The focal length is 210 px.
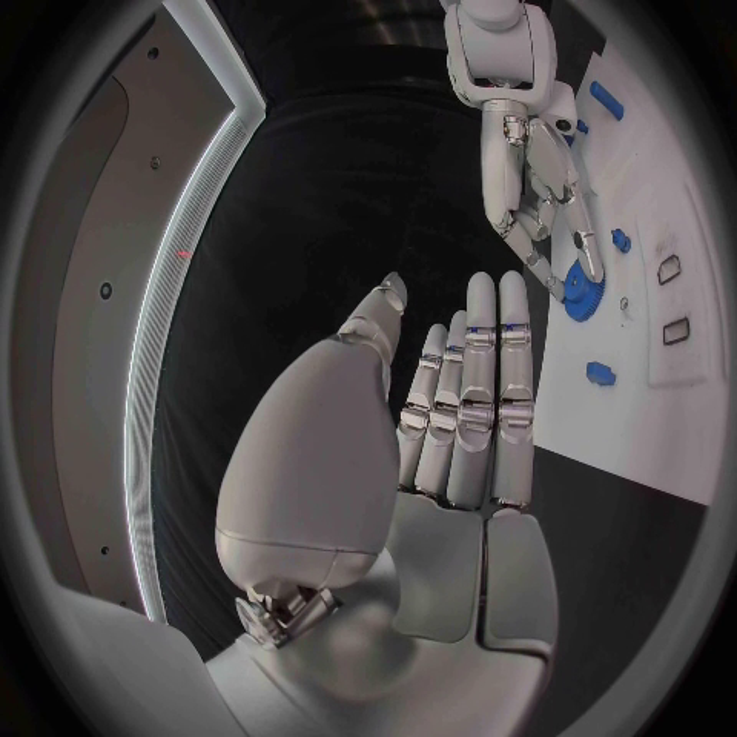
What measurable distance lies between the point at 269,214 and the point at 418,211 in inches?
24.69

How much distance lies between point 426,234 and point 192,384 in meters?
1.112

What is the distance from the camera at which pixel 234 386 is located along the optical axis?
0.721m

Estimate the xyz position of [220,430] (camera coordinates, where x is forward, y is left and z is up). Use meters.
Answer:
(0.719, 0.622, -0.198)

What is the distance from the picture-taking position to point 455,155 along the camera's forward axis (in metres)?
0.618

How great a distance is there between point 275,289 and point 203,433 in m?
0.608

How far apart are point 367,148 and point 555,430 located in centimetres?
95.1

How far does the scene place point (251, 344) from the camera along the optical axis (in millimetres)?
719

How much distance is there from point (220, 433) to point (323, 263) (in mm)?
681

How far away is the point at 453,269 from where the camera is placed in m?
0.593

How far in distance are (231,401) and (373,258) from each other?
27.05 inches

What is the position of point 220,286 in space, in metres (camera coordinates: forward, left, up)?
(0.786, 0.694, 0.309)

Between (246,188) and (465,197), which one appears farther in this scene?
(246,188)

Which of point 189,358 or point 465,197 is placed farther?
point 189,358

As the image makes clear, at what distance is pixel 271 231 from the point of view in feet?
2.439

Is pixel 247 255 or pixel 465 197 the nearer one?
pixel 465 197

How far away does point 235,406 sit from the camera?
2.336 ft

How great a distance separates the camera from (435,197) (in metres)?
0.609

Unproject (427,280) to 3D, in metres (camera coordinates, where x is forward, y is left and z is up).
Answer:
(0.610, -0.172, 0.222)

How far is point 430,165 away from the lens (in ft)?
2.094

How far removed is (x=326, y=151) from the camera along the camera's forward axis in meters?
0.716
